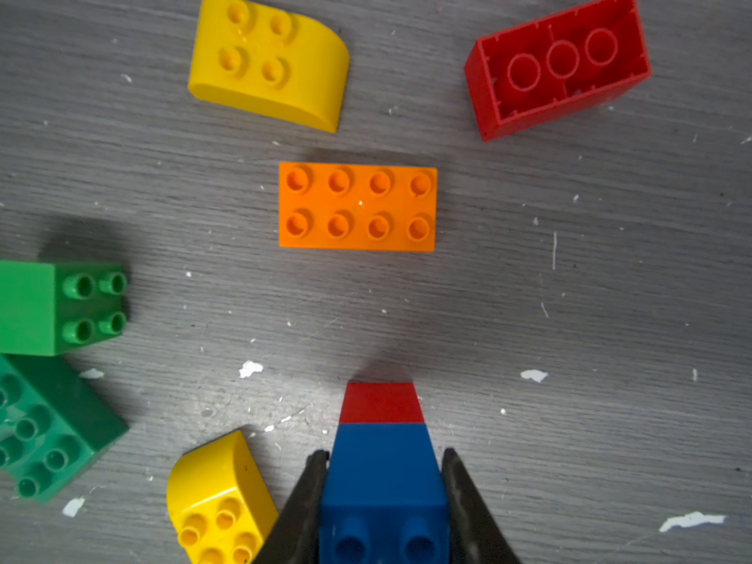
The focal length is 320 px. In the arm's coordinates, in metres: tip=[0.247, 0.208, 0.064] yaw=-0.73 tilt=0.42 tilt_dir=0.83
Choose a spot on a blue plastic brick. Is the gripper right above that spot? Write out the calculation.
Blue plastic brick: pixel (386, 468)
Spot straight below the gripper: (389, 465)
Gap right in the picture ≈ -0.002 m
Gap up in the picture ≈ 0.005 m
Picture right, in the arm's axes = (cos(yaw), sin(yaw)) = (cos(-0.73), sin(-0.73)) = (0.745, -0.667)
Picture up, in the arm's axes = (-sin(yaw), cos(yaw)) = (0.667, 0.745)
Move = gap right · picture right + gap up · picture up = -0.002 · (0.745, -0.667) + 0.005 · (0.667, 0.745) = (0.002, 0.005) m
Target = tip + move = (0.247, 0.208) + (0.002, 0.005) = (0.249, 0.213) m
Length of the move = √(0.002² + 0.005²) = 0.005 m
Lined up (within 0.02 m)? 0.005 < 0.02, so yes
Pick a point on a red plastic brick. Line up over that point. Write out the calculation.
Red plastic brick: pixel (381, 403)
Spot straight below the gripper: (389, 465)
Gap right in the picture ≈ -0.004 m
Gap up in the picture ≈ 0.006 m
Picture right, in the arm's axes = (cos(yaw), sin(yaw)) = (cos(-0.73), sin(-0.73)) = (0.745, -0.667)
Picture up, in the arm's axes = (-sin(yaw), cos(yaw)) = (0.667, 0.745)
Move = gap right · picture right + gap up · picture up = -0.004 · (0.745, -0.667) + 0.006 · (0.667, 0.745) = (0.001, 0.007) m
Target = tip + move = (0.247, 0.208) + (0.001, 0.007) = (0.248, 0.215) m
Length of the move = √(0.001² + 0.007²) = 0.007 m
Lined up already (within 0.02 m)? 0.007 < 0.02, so yes
